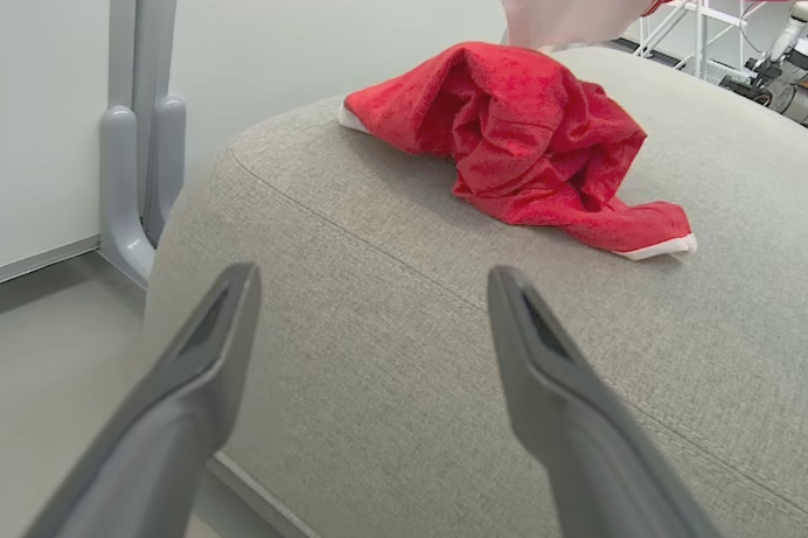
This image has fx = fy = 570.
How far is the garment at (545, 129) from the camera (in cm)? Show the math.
True span ≈ 8.9 cm
Endpoints: (495, 217), (575, 77)
Span in the image = √((575 - 495)² + (217 - 77)²) = 161 px
Depth = focal length × true span / span in the image = 570 × 8.9 / 161 = 31.5 cm
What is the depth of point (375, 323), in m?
0.321
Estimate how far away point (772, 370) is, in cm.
28.8
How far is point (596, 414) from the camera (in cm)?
7.3
